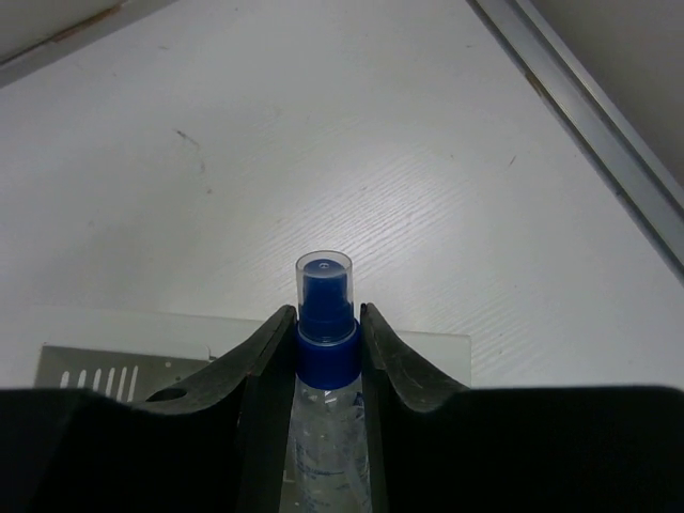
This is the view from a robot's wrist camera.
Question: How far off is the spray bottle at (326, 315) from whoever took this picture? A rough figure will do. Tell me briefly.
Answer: Measured from the camera, the spray bottle at (326, 315) is 13cm away.

